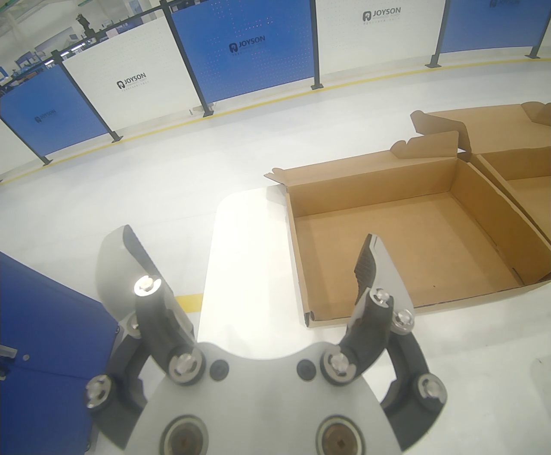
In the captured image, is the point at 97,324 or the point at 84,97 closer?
the point at 97,324

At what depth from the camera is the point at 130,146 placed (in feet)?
8.87

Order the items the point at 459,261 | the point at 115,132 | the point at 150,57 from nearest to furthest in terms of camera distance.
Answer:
the point at 459,261, the point at 150,57, the point at 115,132

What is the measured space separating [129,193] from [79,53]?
1966mm

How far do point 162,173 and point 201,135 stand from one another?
71.8 centimetres

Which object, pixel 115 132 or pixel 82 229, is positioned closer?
pixel 82 229

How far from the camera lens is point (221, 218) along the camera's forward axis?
1.524 ft

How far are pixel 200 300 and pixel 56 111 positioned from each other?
367.3 cm

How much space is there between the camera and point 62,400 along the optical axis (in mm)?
734

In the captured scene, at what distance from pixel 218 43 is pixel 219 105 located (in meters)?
0.76

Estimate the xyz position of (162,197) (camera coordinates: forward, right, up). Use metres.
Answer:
(1.814, -0.922, 0.265)

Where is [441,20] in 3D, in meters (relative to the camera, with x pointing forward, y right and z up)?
(2.061, 2.023, 2.402)

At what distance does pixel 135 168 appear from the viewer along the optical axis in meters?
2.28

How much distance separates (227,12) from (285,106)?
1119 millimetres

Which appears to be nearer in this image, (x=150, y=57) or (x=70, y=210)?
(x=70, y=210)

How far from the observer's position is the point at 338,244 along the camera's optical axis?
1.176ft

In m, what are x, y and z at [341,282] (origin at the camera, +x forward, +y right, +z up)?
(0.315, 0.115, -0.083)

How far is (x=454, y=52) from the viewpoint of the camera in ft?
8.00

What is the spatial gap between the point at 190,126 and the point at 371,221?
2.93 meters

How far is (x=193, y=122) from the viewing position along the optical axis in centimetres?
276.0

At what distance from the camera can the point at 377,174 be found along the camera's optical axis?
14.30 inches

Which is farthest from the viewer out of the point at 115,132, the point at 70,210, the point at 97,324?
the point at 115,132

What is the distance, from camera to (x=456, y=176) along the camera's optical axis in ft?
1.16
